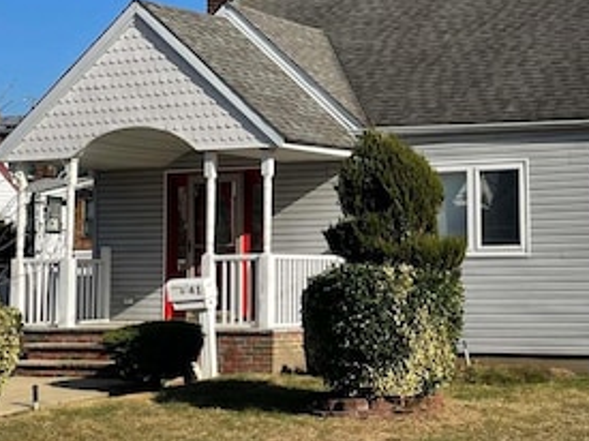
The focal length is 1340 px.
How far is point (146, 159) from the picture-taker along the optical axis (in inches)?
896

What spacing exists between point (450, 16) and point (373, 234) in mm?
9081

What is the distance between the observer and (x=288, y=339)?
1921 cm

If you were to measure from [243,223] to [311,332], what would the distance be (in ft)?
23.2

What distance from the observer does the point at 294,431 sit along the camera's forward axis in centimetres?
1449

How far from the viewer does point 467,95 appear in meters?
20.8

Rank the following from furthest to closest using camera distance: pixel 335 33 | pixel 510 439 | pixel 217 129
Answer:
pixel 335 33, pixel 217 129, pixel 510 439

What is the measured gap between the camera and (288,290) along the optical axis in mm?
19636

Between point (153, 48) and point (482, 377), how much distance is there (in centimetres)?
713

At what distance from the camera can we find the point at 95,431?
15.1m

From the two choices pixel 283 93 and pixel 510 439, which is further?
pixel 283 93

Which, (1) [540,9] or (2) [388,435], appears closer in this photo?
(2) [388,435]

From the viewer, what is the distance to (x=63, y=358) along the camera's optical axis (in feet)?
67.8

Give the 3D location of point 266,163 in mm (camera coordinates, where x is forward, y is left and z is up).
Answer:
(19607, 402, 830)

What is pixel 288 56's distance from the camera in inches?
874

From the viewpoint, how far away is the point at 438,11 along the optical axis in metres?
23.8

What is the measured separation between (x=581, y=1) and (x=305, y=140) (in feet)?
19.3

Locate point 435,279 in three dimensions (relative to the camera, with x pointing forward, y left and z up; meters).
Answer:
(15.35, -1.62, -0.68)

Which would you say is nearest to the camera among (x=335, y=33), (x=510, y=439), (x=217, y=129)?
(x=510, y=439)

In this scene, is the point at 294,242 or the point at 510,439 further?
the point at 294,242

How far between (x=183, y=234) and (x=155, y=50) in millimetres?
3663

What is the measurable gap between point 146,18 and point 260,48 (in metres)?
2.34

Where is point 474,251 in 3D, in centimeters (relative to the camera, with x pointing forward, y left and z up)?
(2010, -271, -47)
